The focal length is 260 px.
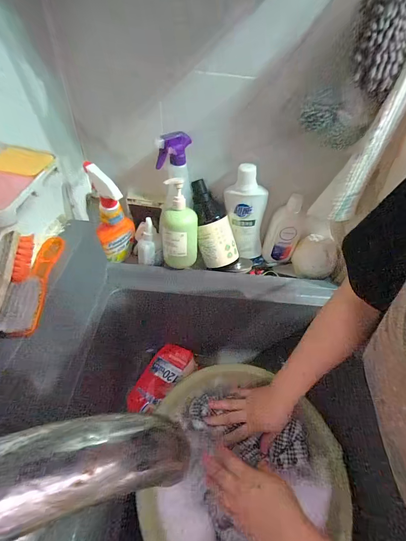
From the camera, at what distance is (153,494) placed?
1.441 ft

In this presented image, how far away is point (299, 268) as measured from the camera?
0.65 meters

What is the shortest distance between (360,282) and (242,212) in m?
0.29

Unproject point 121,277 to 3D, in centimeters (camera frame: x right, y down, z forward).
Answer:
(-18.2, 1.5, 58.0)

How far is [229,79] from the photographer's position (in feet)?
1.46

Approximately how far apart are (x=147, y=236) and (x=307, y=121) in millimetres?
378

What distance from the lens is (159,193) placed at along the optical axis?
2.044 feet

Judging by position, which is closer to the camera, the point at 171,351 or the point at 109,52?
the point at 109,52

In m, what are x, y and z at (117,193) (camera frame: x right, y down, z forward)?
(-0.152, -0.137, 0.460)

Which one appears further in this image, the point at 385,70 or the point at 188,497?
the point at 188,497

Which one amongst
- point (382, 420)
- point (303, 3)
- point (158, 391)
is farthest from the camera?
point (158, 391)

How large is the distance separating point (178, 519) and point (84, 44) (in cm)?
81.1

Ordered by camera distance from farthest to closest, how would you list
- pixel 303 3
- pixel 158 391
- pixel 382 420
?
pixel 158 391 → pixel 303 3 → pixel 382 420

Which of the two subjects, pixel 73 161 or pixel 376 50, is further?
pixel 73 161

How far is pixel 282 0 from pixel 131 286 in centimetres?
57.2

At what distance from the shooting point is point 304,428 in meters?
0.50

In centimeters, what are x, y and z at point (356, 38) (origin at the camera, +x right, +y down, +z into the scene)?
(20.5, -30.8, 34.5)

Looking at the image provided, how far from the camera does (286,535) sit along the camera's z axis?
11.94 inches

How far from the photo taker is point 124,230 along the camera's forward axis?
57.8 centimetres

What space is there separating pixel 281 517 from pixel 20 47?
2.385 ft

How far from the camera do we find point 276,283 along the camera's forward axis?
595mm

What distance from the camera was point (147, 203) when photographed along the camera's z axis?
62.0 cm

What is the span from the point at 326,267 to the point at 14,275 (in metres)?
0.63
